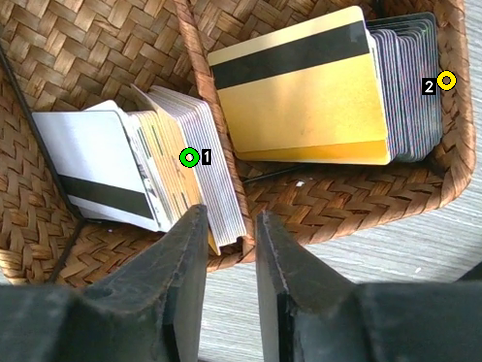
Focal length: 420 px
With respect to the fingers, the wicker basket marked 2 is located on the right.
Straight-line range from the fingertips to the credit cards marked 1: 2.6 centimeters.
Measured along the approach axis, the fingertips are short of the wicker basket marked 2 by 4.4 centimeters.
